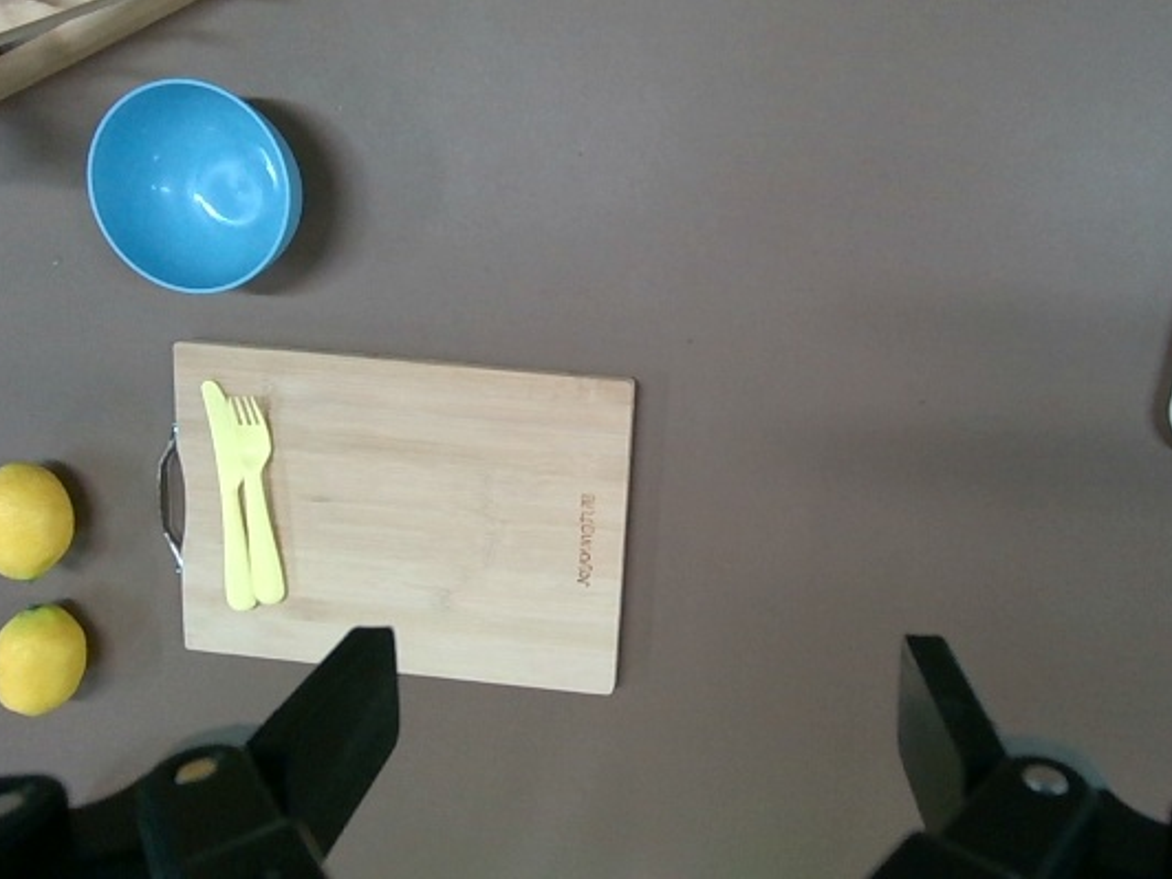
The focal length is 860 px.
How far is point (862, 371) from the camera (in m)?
0.594
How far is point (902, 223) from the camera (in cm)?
57.5
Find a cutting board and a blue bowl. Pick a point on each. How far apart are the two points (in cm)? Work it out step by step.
Cutting board: at (448, 498), depth ≈ 61.0 cm
Blue bowl: at (194, 179), depth ≈ 57.4 cm
Difference in the image plane ≈ 27.4 cm
Depth difference = 61.0 - 57.4 = 3.6 cm
Straight-line distance = sqrt(difference in the image plane^2 + depth difference^2) = sqrt(27.4^2 + 3.6^2) = 27.6 cm
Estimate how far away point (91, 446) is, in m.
0.630
